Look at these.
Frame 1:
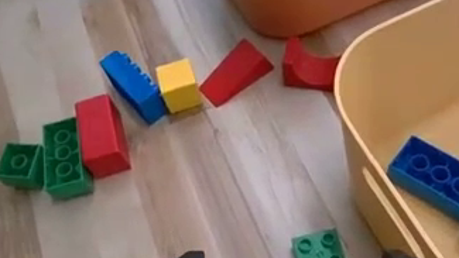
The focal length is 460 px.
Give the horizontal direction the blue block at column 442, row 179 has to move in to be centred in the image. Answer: Left.
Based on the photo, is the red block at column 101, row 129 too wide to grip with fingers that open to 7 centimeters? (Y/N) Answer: N.
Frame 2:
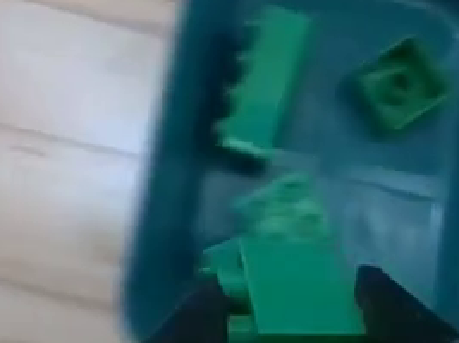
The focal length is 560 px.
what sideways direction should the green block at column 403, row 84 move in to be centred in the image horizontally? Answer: Left.
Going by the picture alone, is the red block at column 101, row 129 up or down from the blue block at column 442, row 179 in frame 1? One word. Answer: Up.
